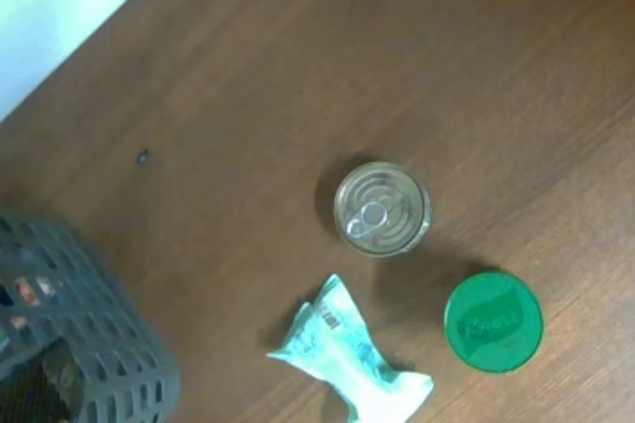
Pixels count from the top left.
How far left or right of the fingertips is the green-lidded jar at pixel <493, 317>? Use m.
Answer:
About 0.075 meters right.
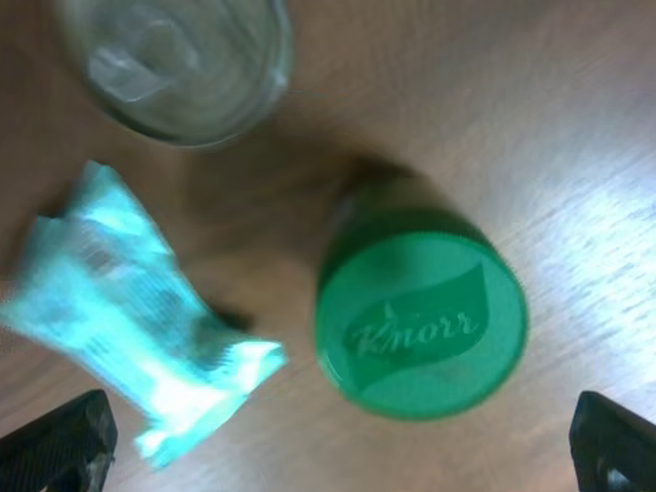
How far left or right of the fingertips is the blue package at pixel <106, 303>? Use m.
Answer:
About 0.100 meters left.
